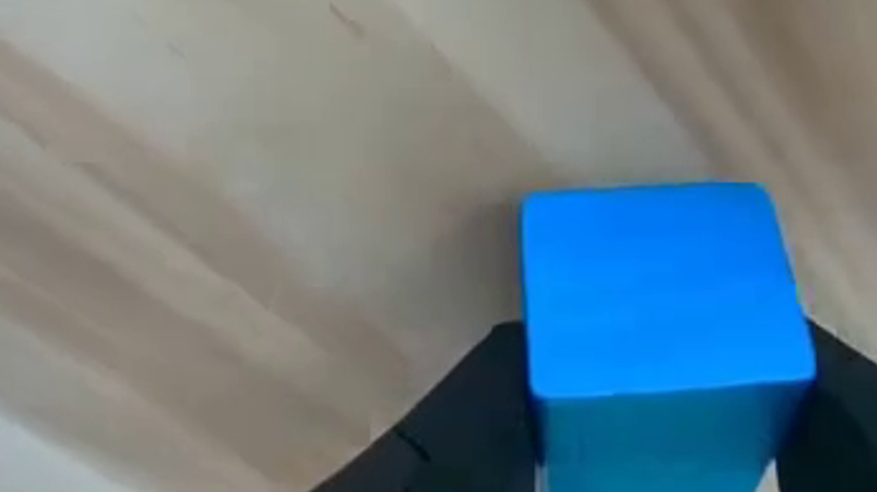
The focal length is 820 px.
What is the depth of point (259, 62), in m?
0.101
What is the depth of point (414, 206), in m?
0.112
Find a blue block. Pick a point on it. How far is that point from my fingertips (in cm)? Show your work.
Where the fingertips would meet: at (644, 356), depth ≈ 10.9 cm
Blue block: at (672, 366), depth ≈ 8.4 cm
Forward = object depth - fingertip depth = 8.4 - 10.9 = -2.5 cm
Right of the fingertips ≈ 0.0 cm
Down from the fingertips ≈ -0.3 cm
Distance = √(forward² + right² + down²) = √((-2.5)² + 0.0² + (-0.3)²) = 2.5 cm
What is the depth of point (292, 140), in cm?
10.6
